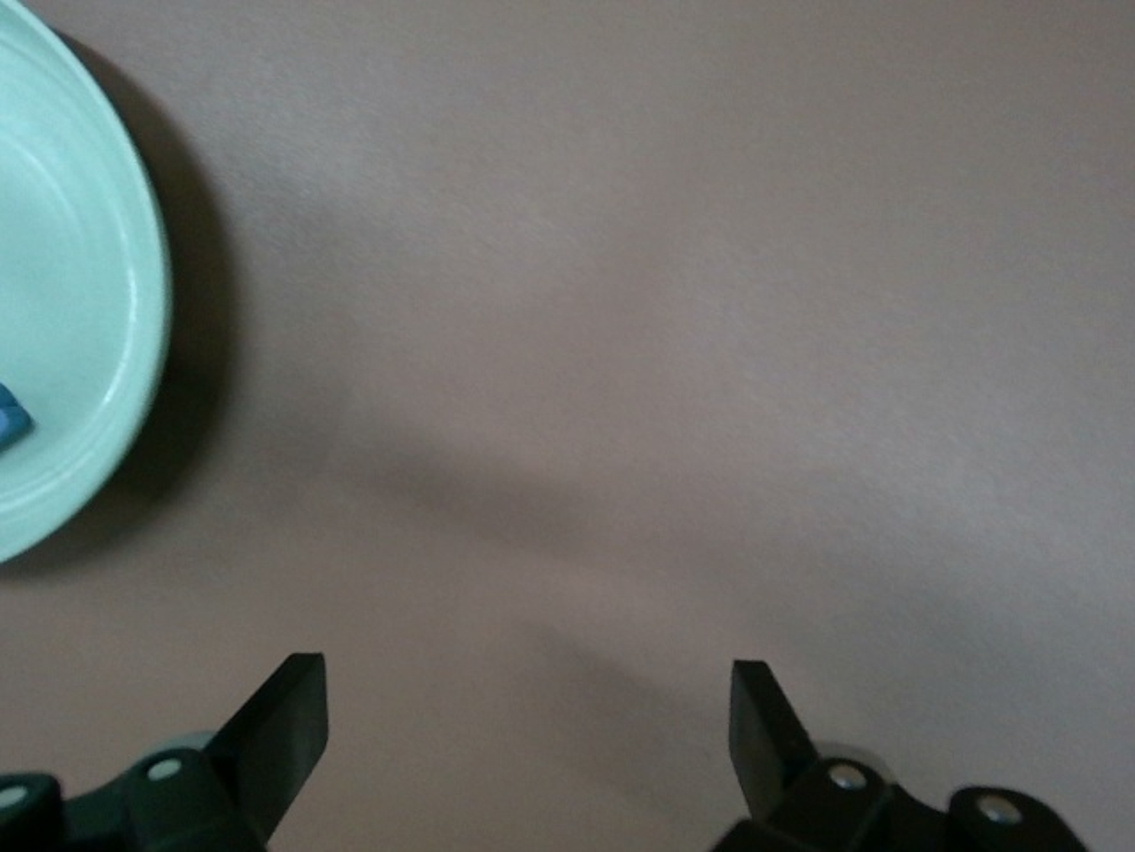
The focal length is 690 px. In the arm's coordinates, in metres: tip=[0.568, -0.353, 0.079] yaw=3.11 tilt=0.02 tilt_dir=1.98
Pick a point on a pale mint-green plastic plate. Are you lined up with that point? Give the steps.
Pale mint-green plastic plate: pixel (84, 267)
Where the gripper would land: (543, 581)
Error right in the image ≈ -0.153 m
Error up in the image ≈ 0.113 m
Image right, in the arm's axes = (cos(yaw), sin(yaw)) = (cos(3.11), sin(3.11)) = (-1.000, 0.032)
Image up, in the arm's axes = (-sin(yaw), cos(yaw)) = (-0.032, -1.000)
Move = error right × image right + error up × image up = -0.153 × (-1.000, 0.032) + 0.113 × (-0.032, -1.000) = (0.149, -0.118) m
New position = tip + move = (0.568, -0.353) + (0.149, -0.118) = (0.717, -0.471) m
Distance to move = √(0.149² + (-0.118)²) = 0.190 m
Lined up (within 0.02 m)? 0.190 ≥ 0.02, so no
